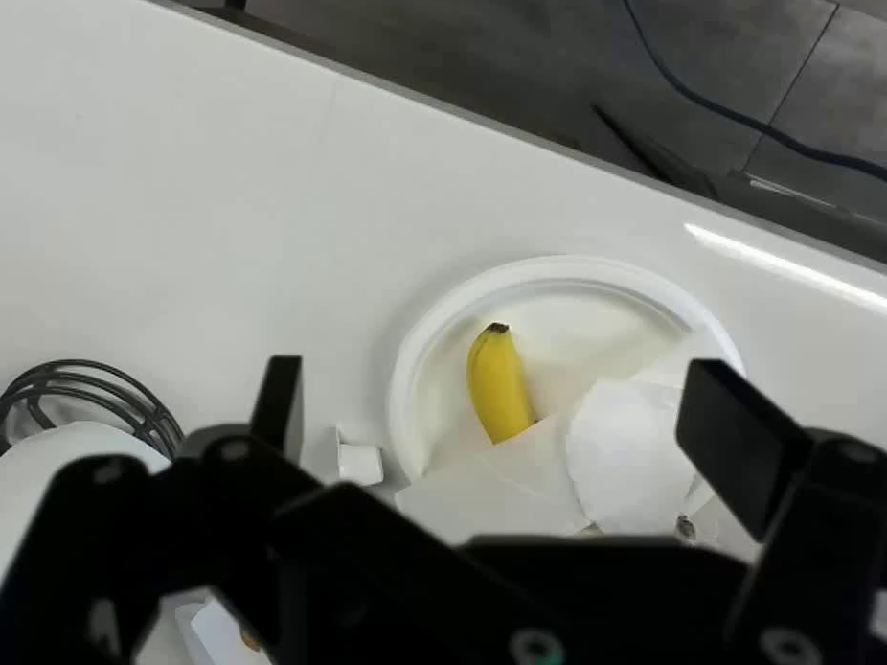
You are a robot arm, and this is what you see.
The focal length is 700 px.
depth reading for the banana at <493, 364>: 0.442 meters
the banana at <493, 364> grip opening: 0.036 meters
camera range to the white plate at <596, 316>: 0.441 meters
